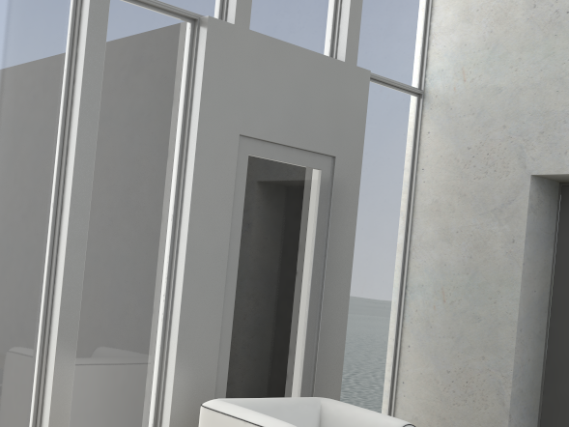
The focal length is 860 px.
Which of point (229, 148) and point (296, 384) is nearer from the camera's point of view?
point (229, 148)

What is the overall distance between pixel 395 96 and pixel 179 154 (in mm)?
1908

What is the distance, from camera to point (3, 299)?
403 cm

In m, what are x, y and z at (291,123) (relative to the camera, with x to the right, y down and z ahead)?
(0.04, -0.54, 5.16)

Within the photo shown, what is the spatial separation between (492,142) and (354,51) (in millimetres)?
1089

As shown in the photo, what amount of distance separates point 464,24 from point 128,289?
3027mm

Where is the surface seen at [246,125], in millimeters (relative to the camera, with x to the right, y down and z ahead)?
(-216, -503, 4919)

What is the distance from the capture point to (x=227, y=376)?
16.0 feet

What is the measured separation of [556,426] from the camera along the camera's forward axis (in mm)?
5489

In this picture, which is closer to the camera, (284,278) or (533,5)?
(284,278)

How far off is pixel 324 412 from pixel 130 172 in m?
1.61

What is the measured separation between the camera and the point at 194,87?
187 inches

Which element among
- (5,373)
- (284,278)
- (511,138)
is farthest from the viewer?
(511,138)

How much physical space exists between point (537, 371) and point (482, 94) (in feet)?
6.09

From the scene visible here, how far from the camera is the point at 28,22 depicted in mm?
4116

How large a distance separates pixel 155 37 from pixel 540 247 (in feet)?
9.09

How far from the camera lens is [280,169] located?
16.9 ft

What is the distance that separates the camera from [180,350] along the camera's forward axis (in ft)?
15.1

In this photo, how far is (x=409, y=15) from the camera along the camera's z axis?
6.08m

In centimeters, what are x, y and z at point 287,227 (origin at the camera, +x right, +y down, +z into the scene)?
(2, 9, 519)

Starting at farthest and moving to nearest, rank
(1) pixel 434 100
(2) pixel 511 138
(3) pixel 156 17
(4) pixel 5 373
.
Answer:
(1) pixel 434 100
(2) pixel 511 138
(3) pixel 156 17
(4) pixel 5 373

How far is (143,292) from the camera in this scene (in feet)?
15.0
